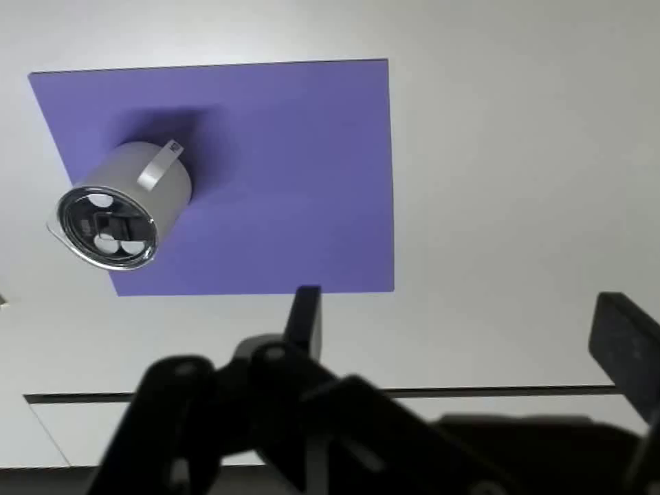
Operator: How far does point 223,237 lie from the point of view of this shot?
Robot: I'd say 56 centimeters.
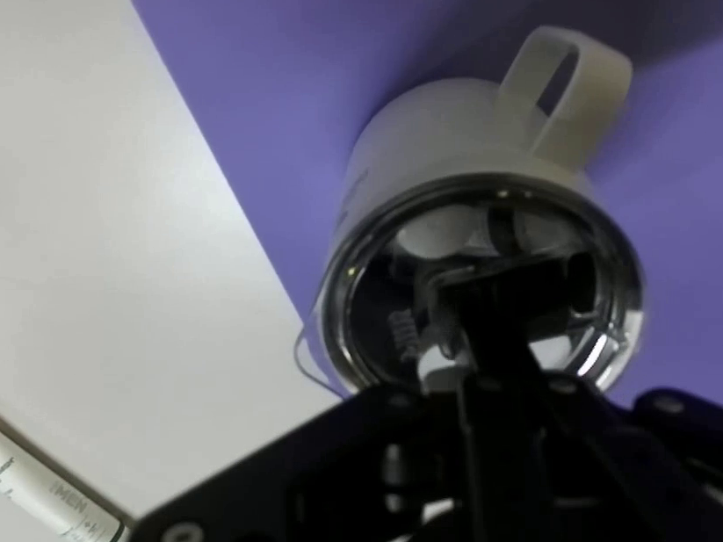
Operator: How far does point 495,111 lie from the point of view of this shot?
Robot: I'd say 19 centimeters.
